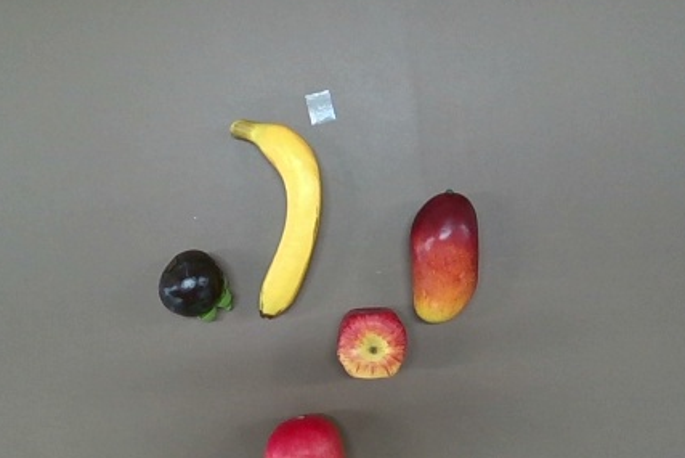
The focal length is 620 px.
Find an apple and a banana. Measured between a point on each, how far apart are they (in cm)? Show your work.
Apple: pixel (372, 333), depth ≈ 56.0 cm
Banana: pixel (279, 143), depth ≈ 58.2 cm
Difference in the image plane ≈ 19.4 cm
Depth difference = 58.2 - 56.0 = 2.2 cm
Straight-line distance = sqrt(difference in the image plane^2 + depth difference^2) = sqrt(19.4^2 + 2.2^2) = 19.5 cm
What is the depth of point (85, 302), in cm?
62.2
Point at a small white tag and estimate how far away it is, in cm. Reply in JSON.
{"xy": [318, 103], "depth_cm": 60.5}
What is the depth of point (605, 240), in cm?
60.6
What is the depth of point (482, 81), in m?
0.600
